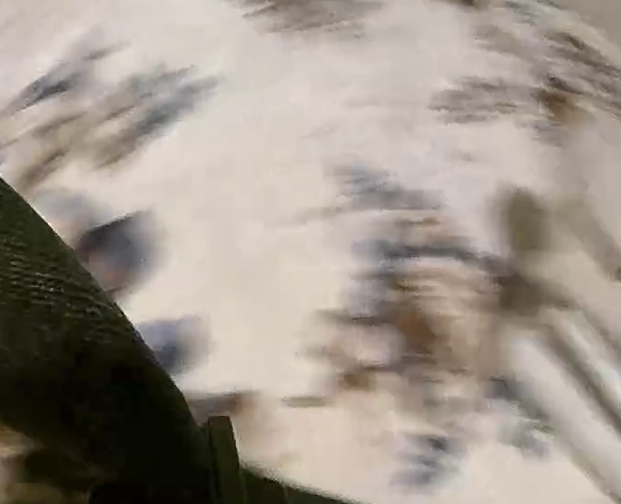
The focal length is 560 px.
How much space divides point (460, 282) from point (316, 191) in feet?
0.422

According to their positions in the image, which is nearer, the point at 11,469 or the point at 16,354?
the point at 16,354

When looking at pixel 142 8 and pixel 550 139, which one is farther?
pixel 550 139

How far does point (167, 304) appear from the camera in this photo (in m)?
0.286

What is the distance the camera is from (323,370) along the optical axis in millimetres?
309

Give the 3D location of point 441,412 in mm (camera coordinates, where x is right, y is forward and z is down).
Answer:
(86, 332, 98)

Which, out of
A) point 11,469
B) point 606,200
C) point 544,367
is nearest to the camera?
point 11,469

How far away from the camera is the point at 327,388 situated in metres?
0.303

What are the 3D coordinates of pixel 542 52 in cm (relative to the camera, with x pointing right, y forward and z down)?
(40.7, 83.8, -33.2)

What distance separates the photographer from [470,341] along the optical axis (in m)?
0.377

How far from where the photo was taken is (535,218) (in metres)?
0.512

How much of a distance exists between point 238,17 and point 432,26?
1.019 feet

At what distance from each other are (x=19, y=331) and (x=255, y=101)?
0.331 metres

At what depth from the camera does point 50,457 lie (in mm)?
210

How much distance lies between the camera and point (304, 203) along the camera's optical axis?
0.380 meters

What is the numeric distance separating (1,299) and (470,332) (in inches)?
12.79

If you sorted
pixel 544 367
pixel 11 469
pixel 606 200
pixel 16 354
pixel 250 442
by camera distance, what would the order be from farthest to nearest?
pixel 606 200 → pixel 544 367 → pixel 250 442 → pixel 11 469 → pixel 16 354

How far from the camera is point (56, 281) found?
12.9 cm

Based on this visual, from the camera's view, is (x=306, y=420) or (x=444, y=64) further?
(x=444, y=64)

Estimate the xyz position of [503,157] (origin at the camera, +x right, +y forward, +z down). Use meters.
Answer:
(0.205, 0.550, -0.098)

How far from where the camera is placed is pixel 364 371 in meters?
0.321

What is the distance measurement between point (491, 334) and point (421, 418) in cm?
10.1

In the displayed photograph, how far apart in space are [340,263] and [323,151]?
4.19 inches
